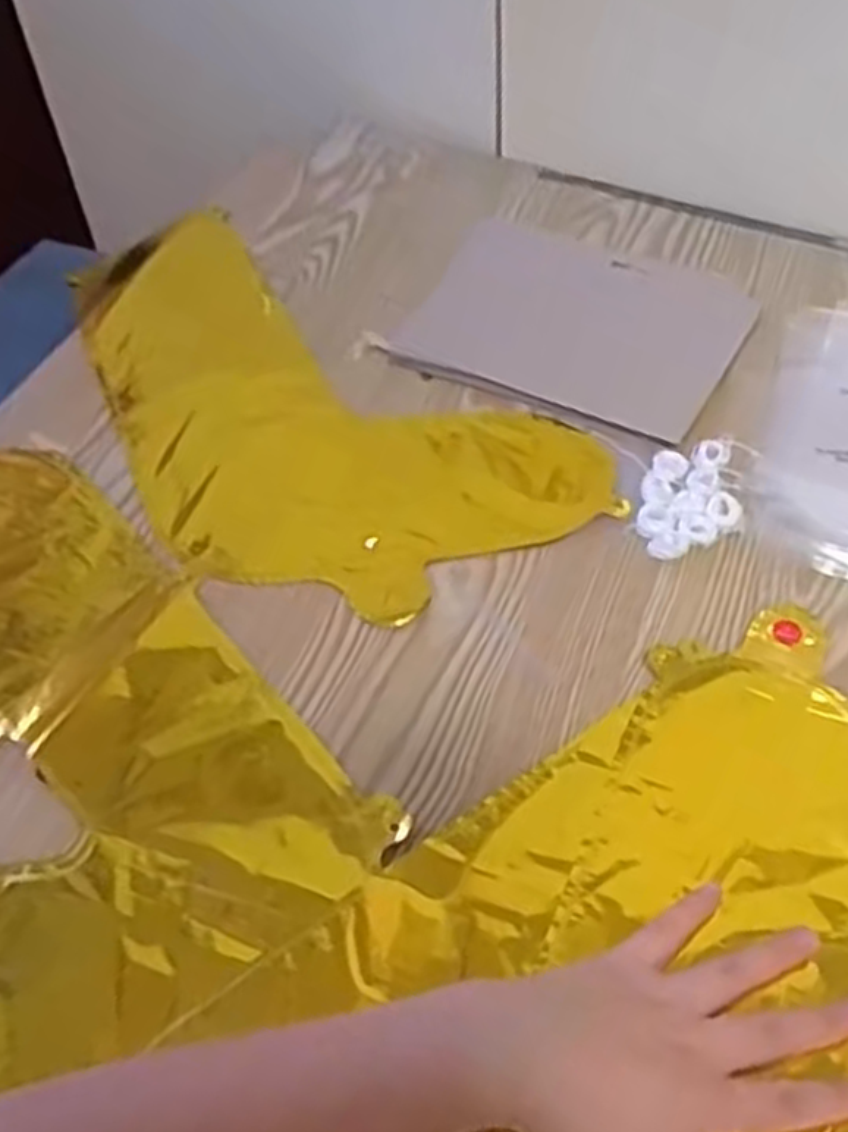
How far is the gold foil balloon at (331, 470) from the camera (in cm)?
63.0
